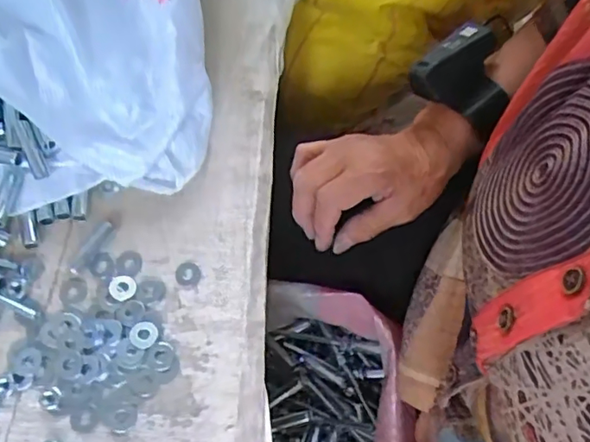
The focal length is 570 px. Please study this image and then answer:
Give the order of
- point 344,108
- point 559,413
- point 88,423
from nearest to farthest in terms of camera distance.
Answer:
point 559,413, point 88,423, point 344,108

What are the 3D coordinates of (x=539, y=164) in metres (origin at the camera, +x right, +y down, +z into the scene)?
(0.124, -0.029, 0.284)

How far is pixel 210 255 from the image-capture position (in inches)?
16.10

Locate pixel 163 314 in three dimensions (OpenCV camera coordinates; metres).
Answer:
(-0.091, 0.065, 0.394)

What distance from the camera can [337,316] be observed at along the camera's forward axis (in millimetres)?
479

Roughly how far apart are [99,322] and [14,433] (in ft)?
0.274

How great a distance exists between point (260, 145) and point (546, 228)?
230 millimetres

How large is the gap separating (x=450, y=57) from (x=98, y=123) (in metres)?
0.257

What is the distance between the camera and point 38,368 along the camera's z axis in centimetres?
37.5

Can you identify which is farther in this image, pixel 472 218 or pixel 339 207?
pixel 339 207

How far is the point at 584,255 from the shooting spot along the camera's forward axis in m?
0.249

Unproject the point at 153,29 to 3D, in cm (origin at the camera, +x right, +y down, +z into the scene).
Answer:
(-9.4, -12.7, 37.7)

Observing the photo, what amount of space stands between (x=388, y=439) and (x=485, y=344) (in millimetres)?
195

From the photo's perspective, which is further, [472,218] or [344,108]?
[344,108]

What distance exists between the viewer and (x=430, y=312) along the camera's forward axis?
0.414m

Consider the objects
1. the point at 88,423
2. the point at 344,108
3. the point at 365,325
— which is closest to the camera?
the point at 88,423

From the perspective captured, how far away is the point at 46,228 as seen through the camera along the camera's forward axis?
0.408 meters

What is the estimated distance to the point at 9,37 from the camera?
0.345 metres

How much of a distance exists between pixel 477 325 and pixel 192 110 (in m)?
0.244

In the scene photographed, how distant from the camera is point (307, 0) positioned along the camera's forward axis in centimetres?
56.1

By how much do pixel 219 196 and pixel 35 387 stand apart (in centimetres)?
17.8

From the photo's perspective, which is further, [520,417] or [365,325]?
[365,325]

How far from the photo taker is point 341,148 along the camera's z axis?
0.424 m
